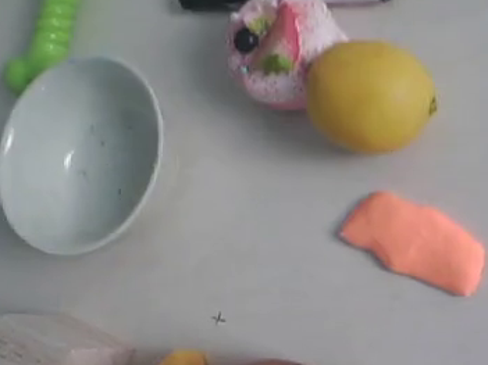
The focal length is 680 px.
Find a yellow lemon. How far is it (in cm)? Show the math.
Location: (371, 89)
Opposite edges: (307, 97), (434, 97)
Span in pixels = 434 - 307 = 127 px
Actual span ≈ 6.5 cm
Distance from the camera = focal length · actual span / span in pixels = 680 · 6.5 / 127 = 34.8 cm
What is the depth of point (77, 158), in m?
0.475
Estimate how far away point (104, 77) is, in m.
0.436
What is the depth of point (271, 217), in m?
0.417
